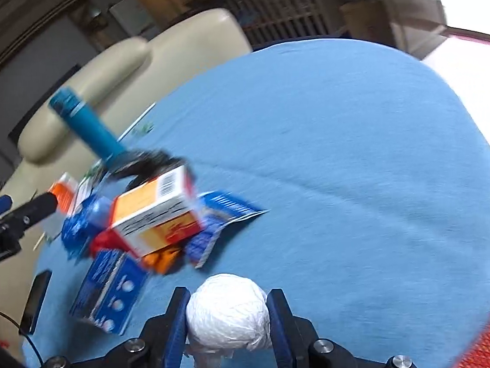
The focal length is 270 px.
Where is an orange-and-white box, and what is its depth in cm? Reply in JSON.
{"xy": [159, 213], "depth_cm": 22.1}
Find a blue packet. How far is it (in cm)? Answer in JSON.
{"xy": [112, 285], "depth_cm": 24.4}
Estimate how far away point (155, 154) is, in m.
0.31
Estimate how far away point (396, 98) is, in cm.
25.0
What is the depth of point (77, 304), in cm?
25.0
